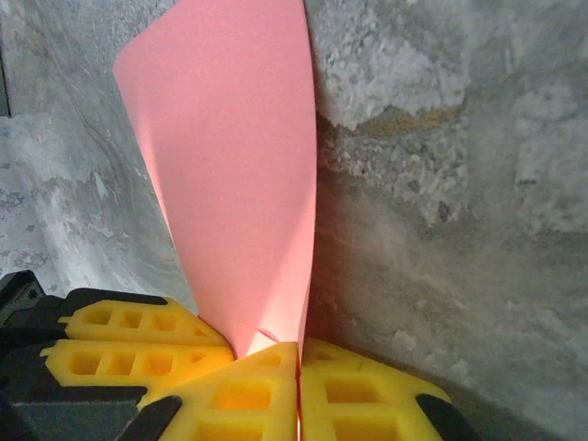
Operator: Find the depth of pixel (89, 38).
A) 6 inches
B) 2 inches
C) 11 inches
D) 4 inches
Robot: A
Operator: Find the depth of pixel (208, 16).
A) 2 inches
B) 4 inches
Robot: B
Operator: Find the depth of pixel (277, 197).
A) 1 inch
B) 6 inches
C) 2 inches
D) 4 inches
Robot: D
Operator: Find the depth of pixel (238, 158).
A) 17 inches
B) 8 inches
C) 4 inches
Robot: C
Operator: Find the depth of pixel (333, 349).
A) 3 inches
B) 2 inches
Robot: A
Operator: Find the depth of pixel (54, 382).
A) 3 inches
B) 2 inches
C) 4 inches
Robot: C
